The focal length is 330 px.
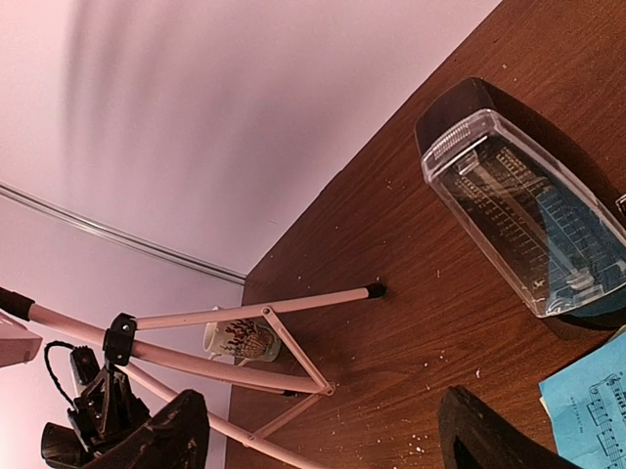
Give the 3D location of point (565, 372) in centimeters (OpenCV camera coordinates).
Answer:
(18.6, 10.5, 18.4)

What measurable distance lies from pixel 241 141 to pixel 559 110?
1.813ft

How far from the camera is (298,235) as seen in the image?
2.453ft

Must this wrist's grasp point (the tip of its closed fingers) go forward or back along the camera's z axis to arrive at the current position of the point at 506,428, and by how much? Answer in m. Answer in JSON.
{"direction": "back", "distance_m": 0.031}

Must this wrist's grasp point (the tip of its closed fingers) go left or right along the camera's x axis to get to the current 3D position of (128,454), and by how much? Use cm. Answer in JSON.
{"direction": "left", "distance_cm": 4.3}

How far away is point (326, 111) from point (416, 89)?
0.546 ft

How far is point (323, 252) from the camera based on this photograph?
2.004ft

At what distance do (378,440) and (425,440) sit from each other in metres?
0.07

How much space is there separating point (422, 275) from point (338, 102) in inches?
13.63

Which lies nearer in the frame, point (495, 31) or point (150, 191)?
point (495, 31)

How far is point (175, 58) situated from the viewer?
49.1cm

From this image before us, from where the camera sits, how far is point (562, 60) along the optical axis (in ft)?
0.86

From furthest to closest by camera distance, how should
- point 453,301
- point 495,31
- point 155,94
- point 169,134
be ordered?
point 169,134, point 155,94, point 495,31, point 453,301

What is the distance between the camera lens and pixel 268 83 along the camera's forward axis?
53.6cm

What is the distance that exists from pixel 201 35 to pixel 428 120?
49.6 centimetres

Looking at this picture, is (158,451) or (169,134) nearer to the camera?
(158,451)

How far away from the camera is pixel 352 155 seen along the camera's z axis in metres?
0.65

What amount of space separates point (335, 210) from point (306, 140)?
5.84 inches

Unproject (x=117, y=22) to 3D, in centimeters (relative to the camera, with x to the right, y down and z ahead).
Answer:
(-34.8, -36.5, 42.5)

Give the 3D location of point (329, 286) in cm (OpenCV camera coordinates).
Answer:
(1.9, 9.1, 55.1)

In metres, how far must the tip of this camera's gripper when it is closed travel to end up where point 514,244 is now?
0.11

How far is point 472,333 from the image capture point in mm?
282

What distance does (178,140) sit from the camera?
636mm

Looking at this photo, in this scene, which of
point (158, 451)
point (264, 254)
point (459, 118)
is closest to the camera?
point (158, 451)

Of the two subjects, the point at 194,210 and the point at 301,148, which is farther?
the point at 194,210

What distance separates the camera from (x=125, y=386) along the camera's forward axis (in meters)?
0.29

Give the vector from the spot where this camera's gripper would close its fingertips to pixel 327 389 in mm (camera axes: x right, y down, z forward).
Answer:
(10, 136, 281)
